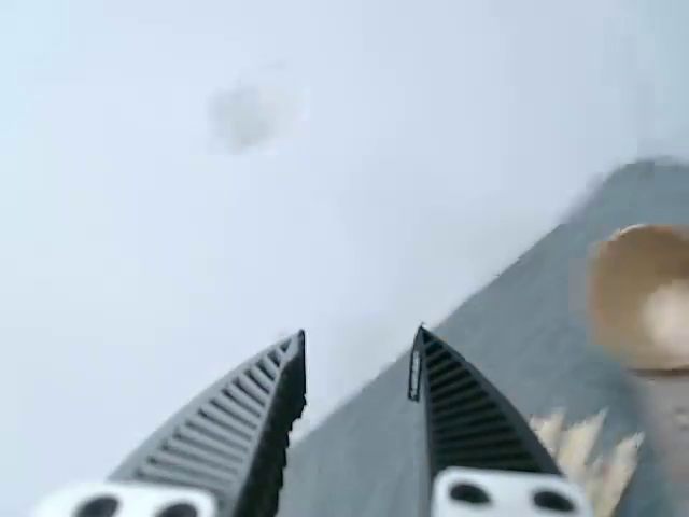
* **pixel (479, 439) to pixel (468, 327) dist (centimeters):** 43.0
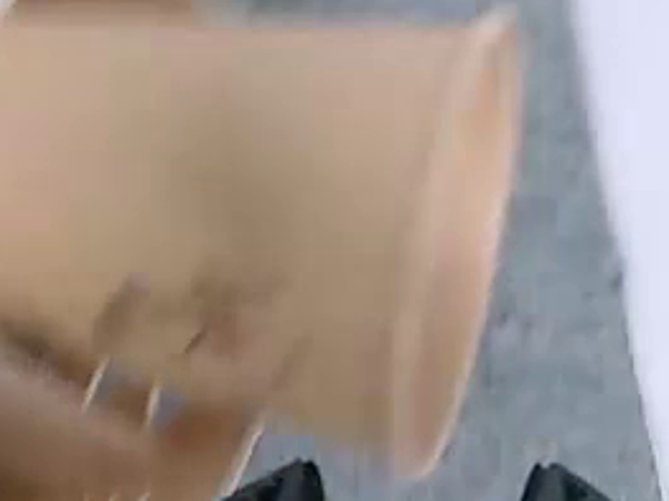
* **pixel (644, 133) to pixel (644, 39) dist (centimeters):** 4.5
